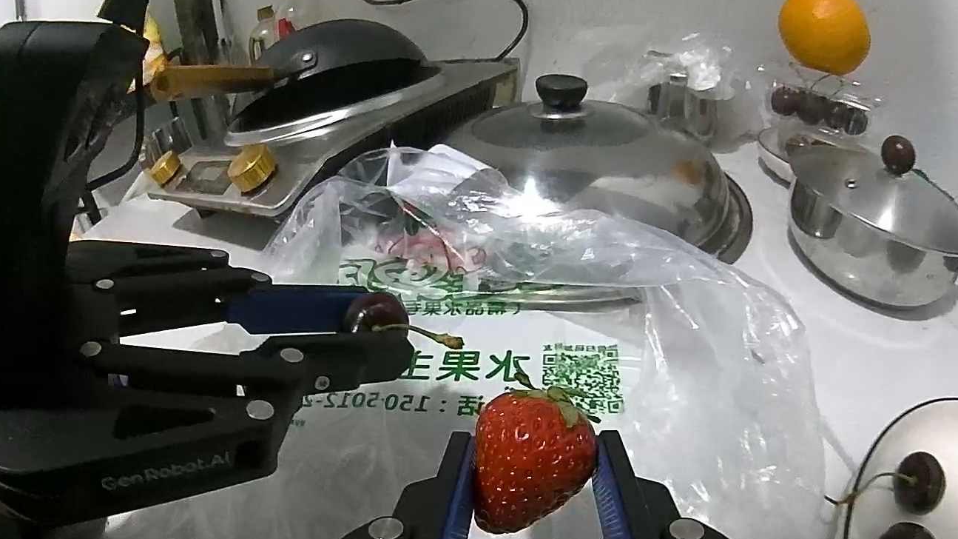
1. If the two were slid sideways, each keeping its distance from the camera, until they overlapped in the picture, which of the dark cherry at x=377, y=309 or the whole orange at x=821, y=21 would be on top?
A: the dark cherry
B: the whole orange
A
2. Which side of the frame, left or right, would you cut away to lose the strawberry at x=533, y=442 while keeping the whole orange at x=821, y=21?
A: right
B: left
B
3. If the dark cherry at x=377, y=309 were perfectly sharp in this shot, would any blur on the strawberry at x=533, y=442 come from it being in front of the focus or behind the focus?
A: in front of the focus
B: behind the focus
A
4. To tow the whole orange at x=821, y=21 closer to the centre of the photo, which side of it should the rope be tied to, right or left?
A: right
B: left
B
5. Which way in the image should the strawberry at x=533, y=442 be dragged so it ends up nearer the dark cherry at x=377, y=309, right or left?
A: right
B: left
B
